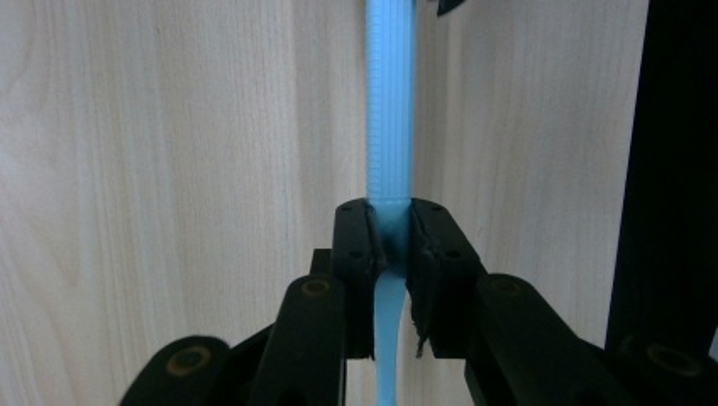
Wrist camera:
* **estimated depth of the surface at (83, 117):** 156mm
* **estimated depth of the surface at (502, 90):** 147mm
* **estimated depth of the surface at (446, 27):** 143mm
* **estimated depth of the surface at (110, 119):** 156mm
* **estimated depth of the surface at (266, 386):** 47mm
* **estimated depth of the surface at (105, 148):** 158mm
